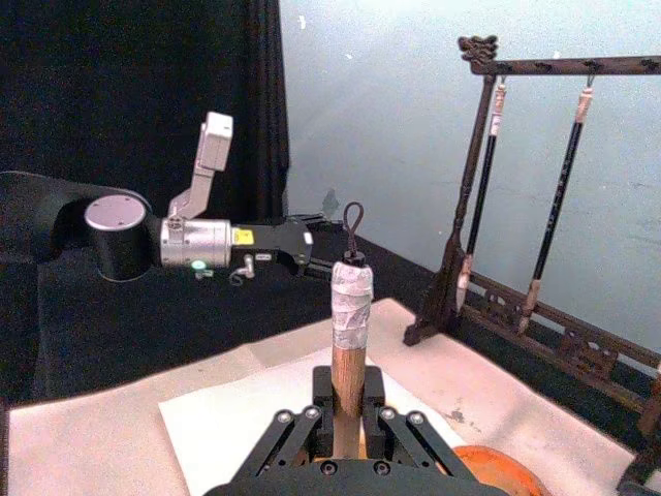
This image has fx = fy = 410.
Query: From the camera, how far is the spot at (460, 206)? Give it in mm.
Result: 487 millimeters
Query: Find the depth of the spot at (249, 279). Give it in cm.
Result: 69.9 centimeters
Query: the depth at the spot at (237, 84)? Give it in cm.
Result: 102.9 centimeters
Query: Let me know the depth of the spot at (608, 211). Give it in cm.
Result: 50.2 centimeters
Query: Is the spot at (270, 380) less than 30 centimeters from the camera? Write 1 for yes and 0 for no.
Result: 0
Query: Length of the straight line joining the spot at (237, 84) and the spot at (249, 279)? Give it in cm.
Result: 58.2 centimeters
